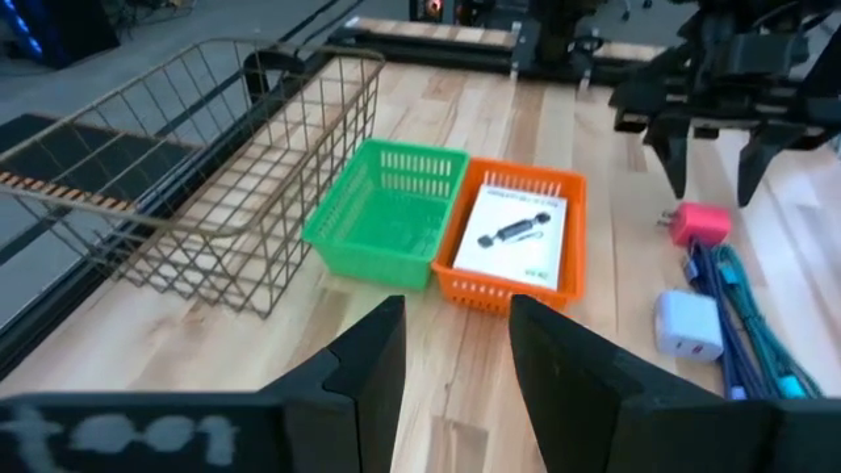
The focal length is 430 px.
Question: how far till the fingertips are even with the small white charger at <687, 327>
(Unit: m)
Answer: 0.187

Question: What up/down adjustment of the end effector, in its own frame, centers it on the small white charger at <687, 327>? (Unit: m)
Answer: 0.118 down

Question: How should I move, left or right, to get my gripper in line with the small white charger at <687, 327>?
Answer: right

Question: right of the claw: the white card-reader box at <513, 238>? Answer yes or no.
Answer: yes

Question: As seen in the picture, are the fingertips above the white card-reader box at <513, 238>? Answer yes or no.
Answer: no

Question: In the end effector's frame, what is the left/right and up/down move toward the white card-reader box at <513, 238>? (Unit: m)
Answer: 0.068 to the right and 0.070 down

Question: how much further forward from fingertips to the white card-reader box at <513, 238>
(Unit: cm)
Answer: 25.6

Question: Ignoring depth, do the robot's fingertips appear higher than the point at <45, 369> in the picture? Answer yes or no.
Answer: yes

